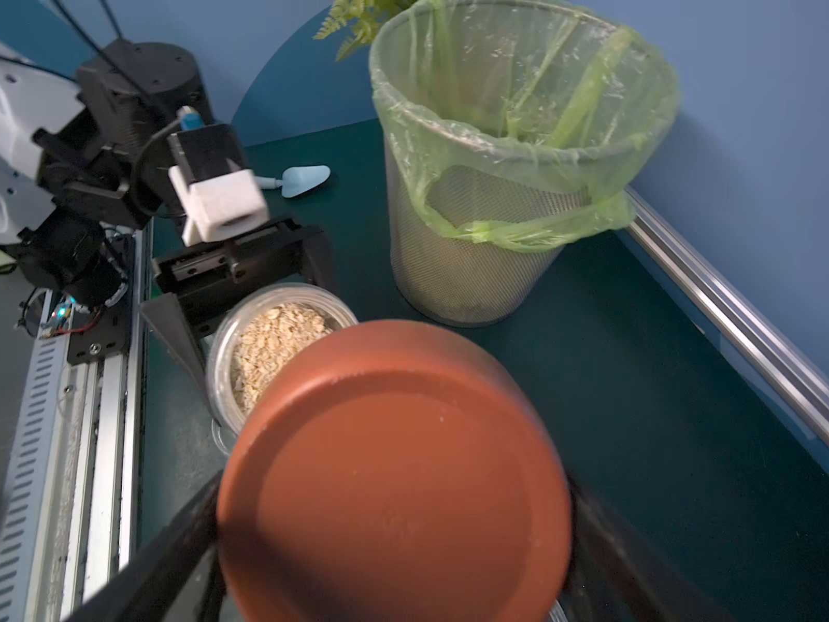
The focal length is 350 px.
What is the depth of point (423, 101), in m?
0.420
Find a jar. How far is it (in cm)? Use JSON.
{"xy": [276, 294], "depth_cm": 19.6}
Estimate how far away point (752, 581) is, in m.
0.341
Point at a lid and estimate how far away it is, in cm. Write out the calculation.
Location: (394, 510)
Edge pixels: (225, 471), (562, 471)
Apparent span = 562 - 225 = 337 px
True span ~ 7.4 cm
Depth = focal length * true span / apparent span = 350 * 7.4 / 337 = 7.7 cm
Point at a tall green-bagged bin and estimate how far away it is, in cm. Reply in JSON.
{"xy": [525, 96], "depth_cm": 41.8}
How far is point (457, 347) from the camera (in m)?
0.083
